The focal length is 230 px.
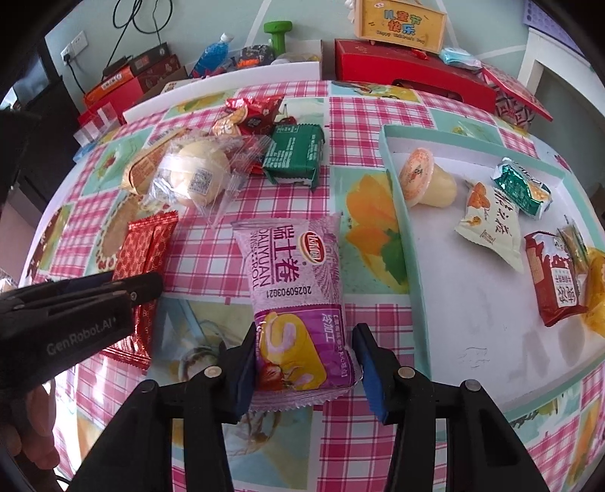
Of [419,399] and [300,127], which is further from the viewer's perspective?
[300,127]

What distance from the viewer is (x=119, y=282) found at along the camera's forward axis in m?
0.10

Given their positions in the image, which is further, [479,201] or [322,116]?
[322,116]

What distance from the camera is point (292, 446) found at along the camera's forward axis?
0.10m

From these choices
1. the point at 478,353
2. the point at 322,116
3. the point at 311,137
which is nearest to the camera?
the point at 478,353

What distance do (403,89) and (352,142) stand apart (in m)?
0.16

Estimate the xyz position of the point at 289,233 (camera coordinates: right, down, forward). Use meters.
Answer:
(-0.008, -0.016, 0.114)

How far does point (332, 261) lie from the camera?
0.368ft

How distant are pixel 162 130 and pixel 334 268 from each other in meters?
0.32

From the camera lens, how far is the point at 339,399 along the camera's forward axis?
0.11m

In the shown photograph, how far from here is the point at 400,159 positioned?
190 millimetres

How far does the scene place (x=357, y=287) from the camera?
141mm

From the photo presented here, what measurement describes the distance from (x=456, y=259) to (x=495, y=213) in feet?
0.18

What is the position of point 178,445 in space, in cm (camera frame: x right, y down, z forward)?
(-8.3, 11.6, 10.0)

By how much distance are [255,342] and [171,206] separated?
0.531 ft

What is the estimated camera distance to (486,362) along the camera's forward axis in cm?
10.8

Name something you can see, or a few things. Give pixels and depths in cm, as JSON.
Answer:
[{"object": "pale green tray", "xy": [393, 182], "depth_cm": 14.9}, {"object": "purple swiss-roll packet", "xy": [299, 303], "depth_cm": 9.8}]

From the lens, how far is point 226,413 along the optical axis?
0.06m
